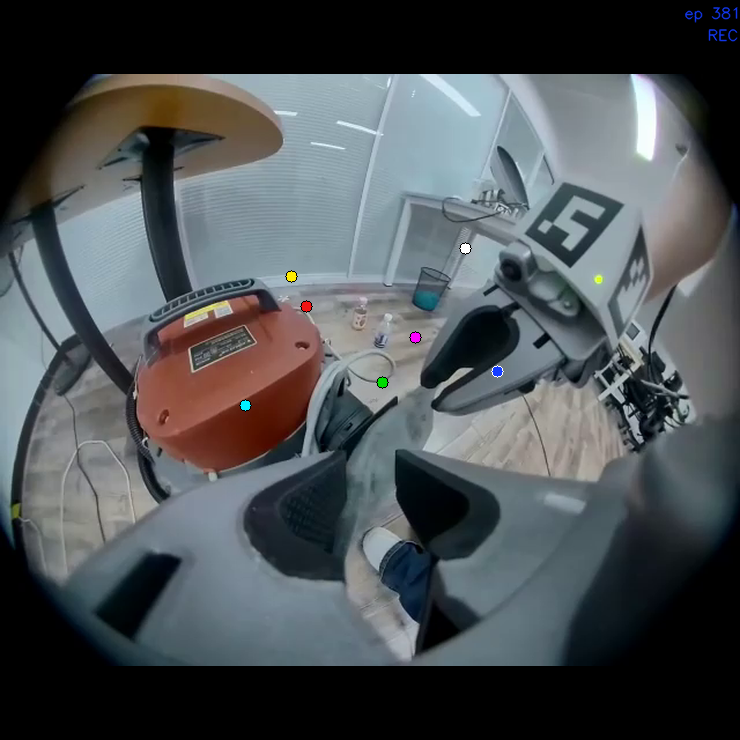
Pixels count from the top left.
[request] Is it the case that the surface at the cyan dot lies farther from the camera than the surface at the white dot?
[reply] No
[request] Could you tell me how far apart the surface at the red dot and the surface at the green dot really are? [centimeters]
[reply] About 64.3 cm apart.
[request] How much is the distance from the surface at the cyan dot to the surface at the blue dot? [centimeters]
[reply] My estimate is 17.0 cm.
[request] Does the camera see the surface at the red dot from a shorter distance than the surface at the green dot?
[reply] No
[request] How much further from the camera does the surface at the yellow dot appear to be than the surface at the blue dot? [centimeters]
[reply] I'd say 97.8 cm.
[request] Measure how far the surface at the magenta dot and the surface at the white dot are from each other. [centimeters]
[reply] It comes to 139.1 cm.
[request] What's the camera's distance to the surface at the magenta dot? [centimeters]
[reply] It's roughly 98.9 cm from the lens.
